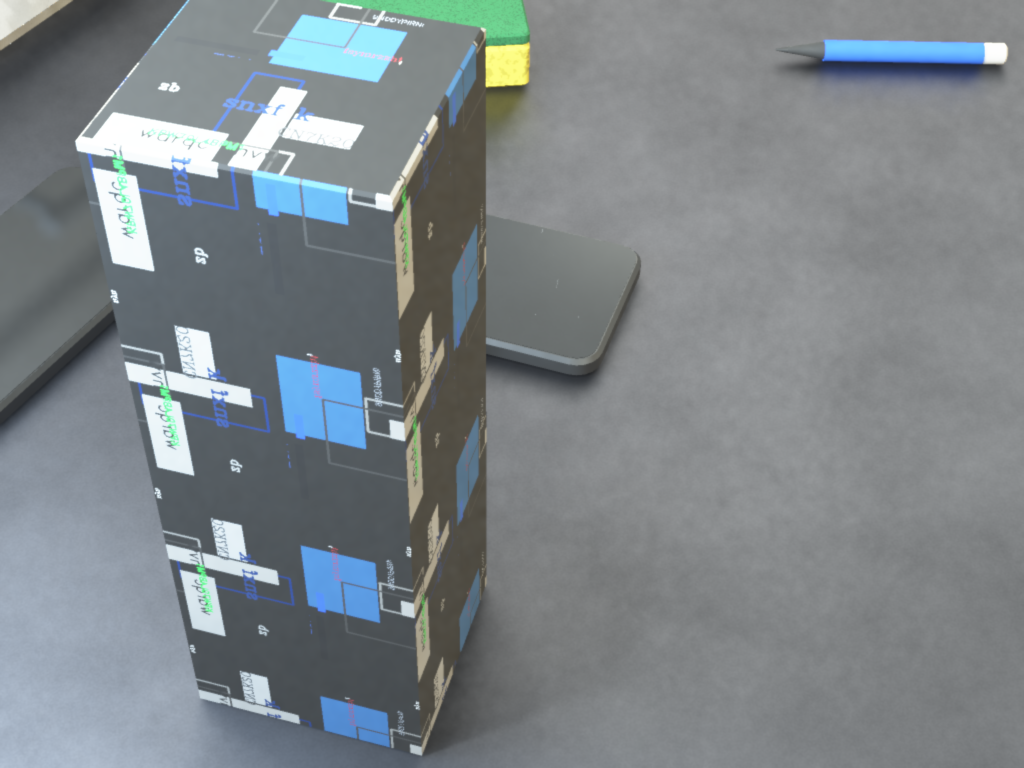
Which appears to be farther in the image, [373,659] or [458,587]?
[458,587]

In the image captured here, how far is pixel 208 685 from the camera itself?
47.6 centimetres

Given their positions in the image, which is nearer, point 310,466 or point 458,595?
point 310,466

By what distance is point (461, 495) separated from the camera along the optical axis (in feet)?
1.472

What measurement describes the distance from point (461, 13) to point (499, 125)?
0.054 metres

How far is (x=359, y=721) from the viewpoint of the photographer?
466mm

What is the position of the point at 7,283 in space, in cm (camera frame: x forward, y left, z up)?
(60.2, 18.9, 3.8)

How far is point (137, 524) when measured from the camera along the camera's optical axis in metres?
0.531

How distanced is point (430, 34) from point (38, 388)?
0.880 feet

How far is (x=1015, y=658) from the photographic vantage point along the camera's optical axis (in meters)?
0.497

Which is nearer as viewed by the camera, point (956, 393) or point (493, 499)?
point (493, 499)

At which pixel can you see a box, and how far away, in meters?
(308, 346), 0.361 meters

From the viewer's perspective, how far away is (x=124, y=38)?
733 millimetres

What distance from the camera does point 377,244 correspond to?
1.093 feet

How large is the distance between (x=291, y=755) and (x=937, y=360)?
0.908 ft

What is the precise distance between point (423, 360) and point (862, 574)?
0.208 metres

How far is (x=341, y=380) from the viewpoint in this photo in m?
0.366

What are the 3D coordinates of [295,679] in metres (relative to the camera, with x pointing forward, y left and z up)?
(0.460, 0.062, -0.085)
